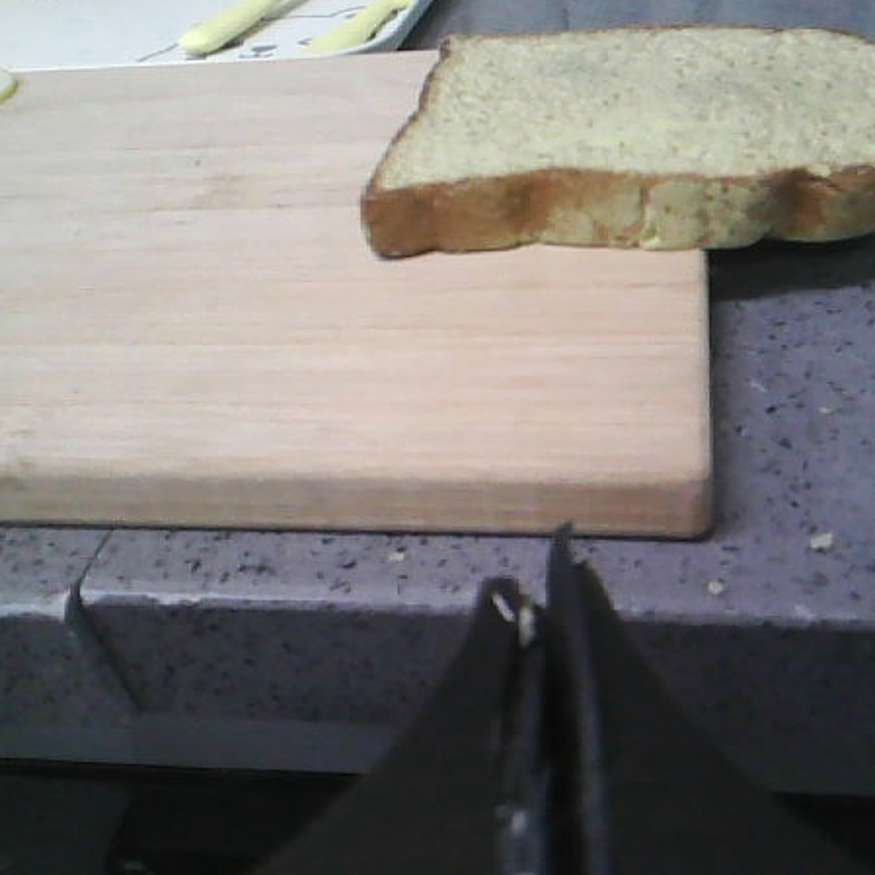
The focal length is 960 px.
The axial distance from the jaws to the plain brown-crusted bread slice near (657, 135) is 16 centimetres.
To be in line with the plain brown-crusted bread slice near (657, 135), the fingertips should slide 3 centimetres to the right.
The gripper, to aim squarely at the plain brown-crusted bread slice near (657, 135), must move in the image up.
